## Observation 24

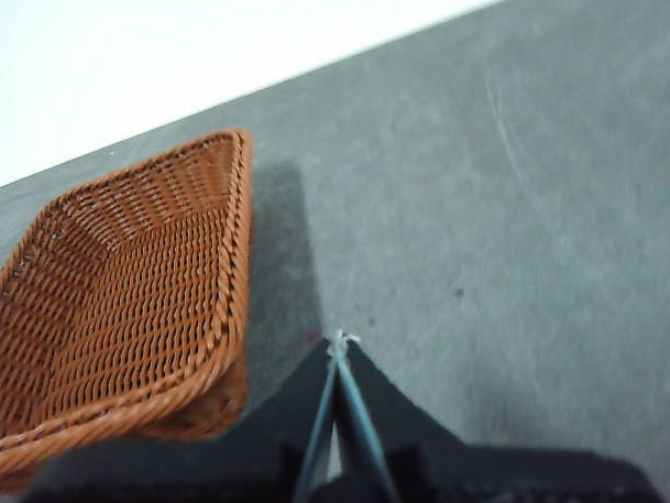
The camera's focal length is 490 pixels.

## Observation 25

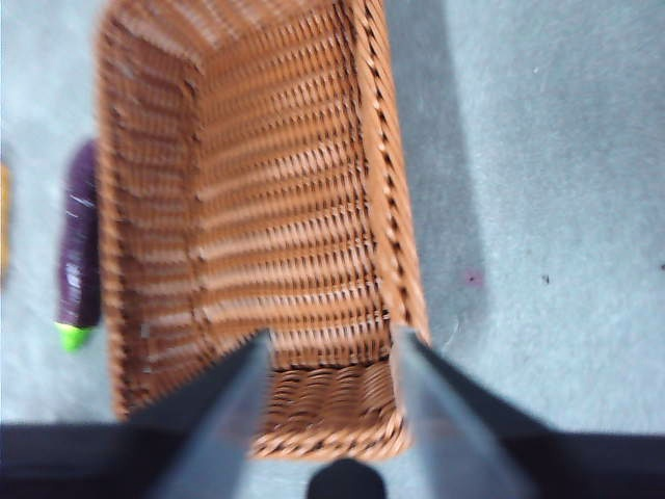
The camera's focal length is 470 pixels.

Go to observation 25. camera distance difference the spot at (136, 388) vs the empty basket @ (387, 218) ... 46 millimeters.
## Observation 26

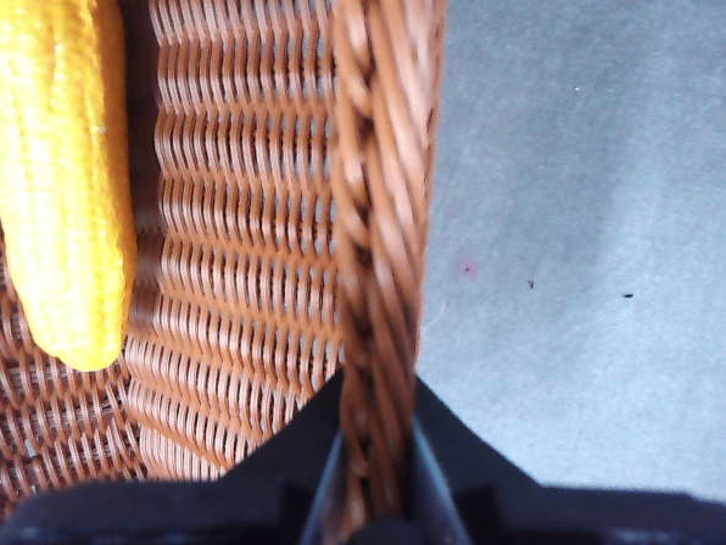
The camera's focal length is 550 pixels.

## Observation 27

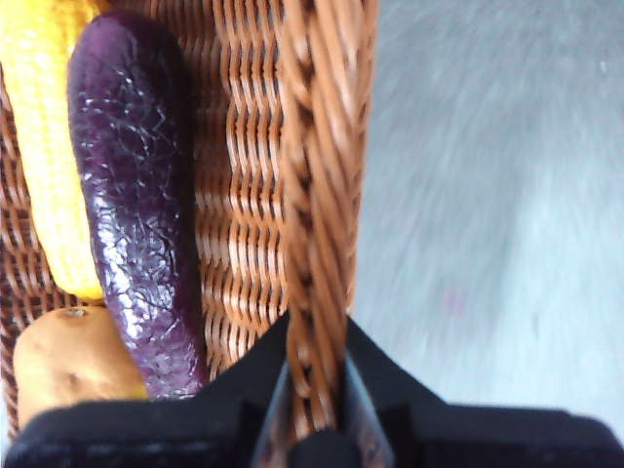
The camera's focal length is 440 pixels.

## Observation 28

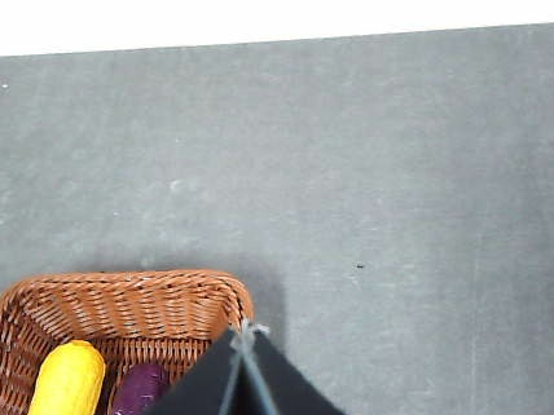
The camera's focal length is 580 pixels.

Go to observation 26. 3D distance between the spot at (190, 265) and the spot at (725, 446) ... 310 millimeters.
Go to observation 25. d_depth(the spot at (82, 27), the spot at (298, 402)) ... 315 millimeters.
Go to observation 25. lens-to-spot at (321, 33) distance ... 293 millimeters.
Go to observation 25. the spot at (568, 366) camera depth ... 242 millimeters.
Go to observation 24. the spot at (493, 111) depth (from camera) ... 427 millimeters.
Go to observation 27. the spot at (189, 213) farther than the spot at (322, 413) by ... 65 millimeters.
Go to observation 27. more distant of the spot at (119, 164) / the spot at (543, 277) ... The spot at (543, 277).
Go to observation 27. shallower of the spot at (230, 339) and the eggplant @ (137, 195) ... The eggplant @ (137, 195).
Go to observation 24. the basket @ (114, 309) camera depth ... 356 millimeters.
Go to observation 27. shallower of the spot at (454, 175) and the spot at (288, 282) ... The spot at (288, 282).
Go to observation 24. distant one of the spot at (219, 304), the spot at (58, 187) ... The spot at (58, 187).
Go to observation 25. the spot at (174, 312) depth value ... 289 millimeters.
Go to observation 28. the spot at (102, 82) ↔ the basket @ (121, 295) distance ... 297 millimeters.
